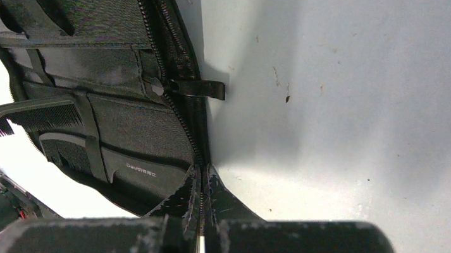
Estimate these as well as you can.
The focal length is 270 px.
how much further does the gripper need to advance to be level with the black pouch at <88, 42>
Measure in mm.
Roughly 61 mm.

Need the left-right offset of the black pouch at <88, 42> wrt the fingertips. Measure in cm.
Maybe 6.6 cm to the left.

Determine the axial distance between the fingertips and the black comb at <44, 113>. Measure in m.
0.067 m from the fingertips.

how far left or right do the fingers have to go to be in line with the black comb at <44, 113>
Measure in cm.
Approximately 12.4 cm to the left.

